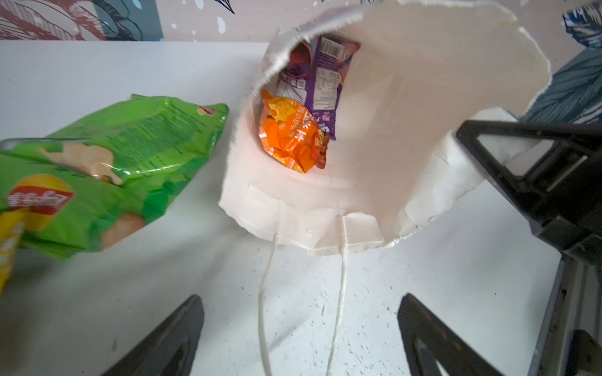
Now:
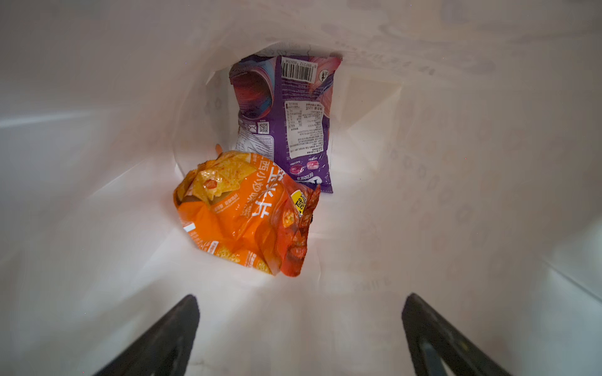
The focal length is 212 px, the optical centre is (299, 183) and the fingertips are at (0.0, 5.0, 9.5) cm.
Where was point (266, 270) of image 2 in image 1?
[300, 170]
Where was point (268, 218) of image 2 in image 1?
[303, 141]
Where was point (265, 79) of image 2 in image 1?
[309, 49]
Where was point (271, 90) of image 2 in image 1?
[311, 58]
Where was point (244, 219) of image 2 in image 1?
[289, 139]
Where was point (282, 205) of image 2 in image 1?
[314, 134]
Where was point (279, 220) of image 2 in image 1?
[312, 141]
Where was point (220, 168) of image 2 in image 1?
[278, 104]
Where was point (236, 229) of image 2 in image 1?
[284, 144]
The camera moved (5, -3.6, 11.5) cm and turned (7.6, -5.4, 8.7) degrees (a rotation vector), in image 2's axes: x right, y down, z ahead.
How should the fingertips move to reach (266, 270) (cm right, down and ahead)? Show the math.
In image 1: (300, 170)
Lens distortion: small, but non-square pixels can throw off triangulation
Depth by eye ≈ 18.4 cm
Right of the camera ≈ -2.9 cm
Down from the camera ≈ 7.0 cm
Offset = (right, down, depth) − fingertips = (-2.9, 7.0, 18.4) − (0.0, 5.0, 9.5) = (-2.9, 2.0, 8.9) cm
If I closed now, would that point be between the fingertips? no
